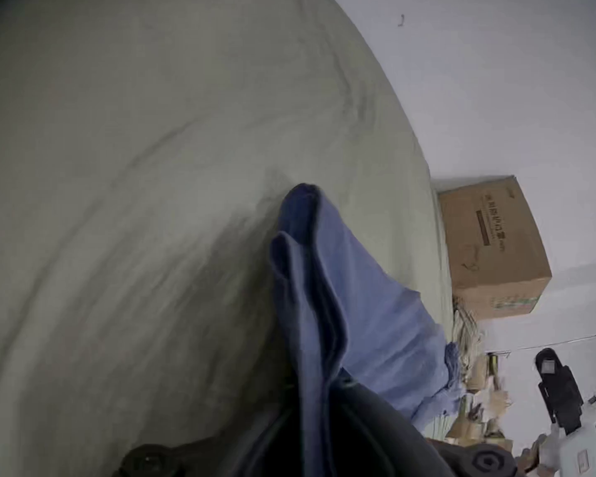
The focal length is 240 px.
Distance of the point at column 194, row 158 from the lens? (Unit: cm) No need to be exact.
9
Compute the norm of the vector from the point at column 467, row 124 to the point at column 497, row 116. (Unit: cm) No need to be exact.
16
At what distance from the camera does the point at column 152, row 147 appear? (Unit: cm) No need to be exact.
8
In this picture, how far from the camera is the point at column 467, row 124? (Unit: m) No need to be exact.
0.80
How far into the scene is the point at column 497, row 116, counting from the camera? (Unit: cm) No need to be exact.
70
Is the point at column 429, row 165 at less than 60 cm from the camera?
No.
